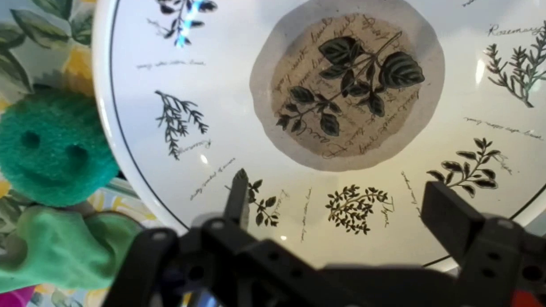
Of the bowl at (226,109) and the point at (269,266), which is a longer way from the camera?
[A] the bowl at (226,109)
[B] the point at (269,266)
[A]
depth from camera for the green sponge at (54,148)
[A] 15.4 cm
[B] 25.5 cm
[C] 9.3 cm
[B]
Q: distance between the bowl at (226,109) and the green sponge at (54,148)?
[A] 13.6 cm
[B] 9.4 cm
[A]
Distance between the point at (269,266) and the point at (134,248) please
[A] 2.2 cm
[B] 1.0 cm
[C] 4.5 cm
[C]
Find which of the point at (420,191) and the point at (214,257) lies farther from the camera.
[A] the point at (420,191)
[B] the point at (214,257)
[A]
